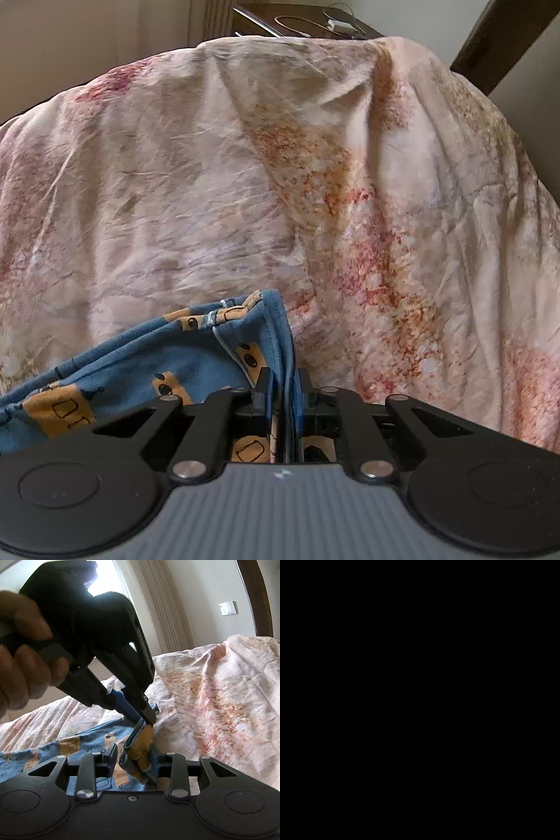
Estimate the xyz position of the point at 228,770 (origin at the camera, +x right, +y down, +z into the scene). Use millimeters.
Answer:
(48, 37, 70)

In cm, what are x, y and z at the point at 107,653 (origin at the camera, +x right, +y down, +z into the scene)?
(-2.2, -3.3, 10.9)

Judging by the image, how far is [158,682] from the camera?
0.332 meters

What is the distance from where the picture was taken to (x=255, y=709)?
18.4 centimetres

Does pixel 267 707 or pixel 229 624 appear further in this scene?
pixel 229 624

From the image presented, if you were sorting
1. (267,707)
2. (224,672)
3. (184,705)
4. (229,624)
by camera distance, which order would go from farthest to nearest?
(229,624) > (224,672) > (184,705) > (267,707)

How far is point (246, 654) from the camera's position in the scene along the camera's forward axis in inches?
13.27

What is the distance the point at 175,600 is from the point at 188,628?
314 mm

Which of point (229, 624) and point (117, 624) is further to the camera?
point (229, 624)

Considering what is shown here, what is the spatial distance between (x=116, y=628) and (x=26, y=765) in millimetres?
289

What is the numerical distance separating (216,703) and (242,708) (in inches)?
1.78

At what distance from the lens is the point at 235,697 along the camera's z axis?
222 mm

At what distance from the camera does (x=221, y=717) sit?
0.203m

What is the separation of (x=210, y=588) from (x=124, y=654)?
121.6cm

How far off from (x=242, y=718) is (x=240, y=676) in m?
0.121

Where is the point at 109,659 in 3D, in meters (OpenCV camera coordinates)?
(-0.022, -0.029, 0.112)

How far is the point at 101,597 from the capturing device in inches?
3.41

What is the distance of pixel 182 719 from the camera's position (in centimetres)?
22.0

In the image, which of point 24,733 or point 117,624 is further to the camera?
point 24,733

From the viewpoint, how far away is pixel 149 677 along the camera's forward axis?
123 millimetres

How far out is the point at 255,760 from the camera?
12.2 centimetres

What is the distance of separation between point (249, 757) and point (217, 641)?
3.989 feet

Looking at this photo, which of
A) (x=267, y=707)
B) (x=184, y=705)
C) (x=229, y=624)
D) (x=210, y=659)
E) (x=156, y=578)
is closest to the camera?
(x=267, y=707)
